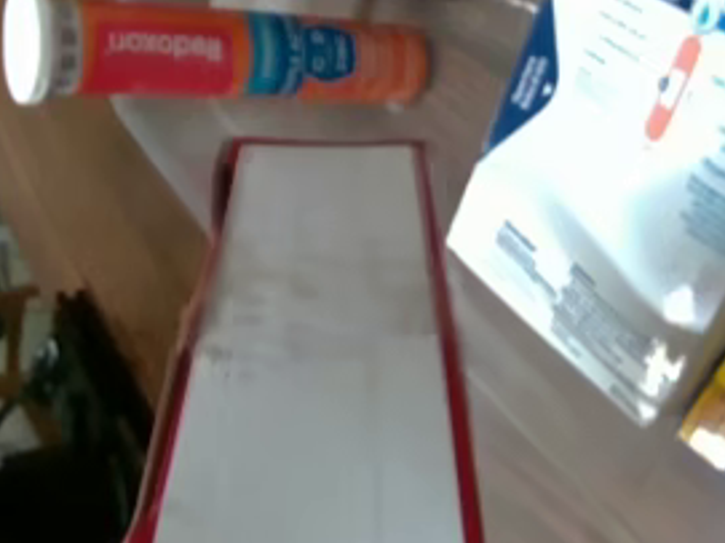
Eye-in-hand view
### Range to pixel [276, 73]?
10.7 inches

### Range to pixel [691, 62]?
7.2 inches

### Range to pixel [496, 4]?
11.1 inches

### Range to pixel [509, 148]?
8.8 inches

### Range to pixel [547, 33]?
8.4 inches

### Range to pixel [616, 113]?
7.8 inches

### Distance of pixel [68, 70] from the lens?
9.1 inches

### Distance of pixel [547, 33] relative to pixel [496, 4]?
2.9 inches

